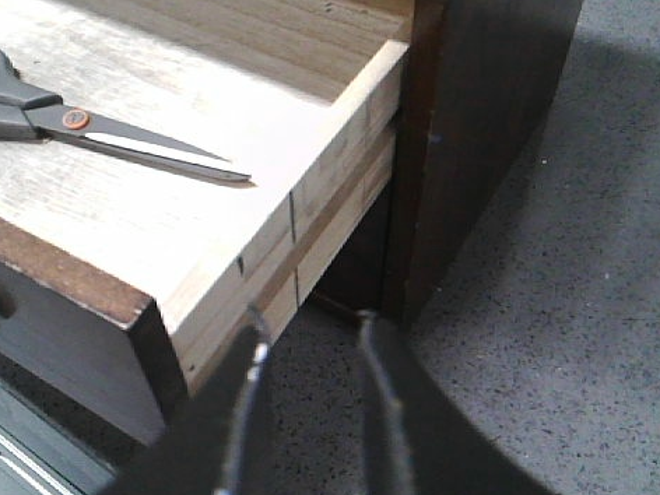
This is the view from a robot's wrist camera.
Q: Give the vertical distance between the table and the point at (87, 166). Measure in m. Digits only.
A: 0.122
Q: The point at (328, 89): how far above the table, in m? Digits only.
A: 0.127
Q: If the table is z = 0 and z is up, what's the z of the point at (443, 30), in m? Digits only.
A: 0.184
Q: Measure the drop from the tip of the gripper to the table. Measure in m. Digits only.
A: 0.200
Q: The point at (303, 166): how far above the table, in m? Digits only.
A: 0.169
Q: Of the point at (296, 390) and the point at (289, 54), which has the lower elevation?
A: point at (296, 390)
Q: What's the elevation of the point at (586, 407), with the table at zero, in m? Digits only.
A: 0.000
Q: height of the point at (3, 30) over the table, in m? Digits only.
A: 0.125
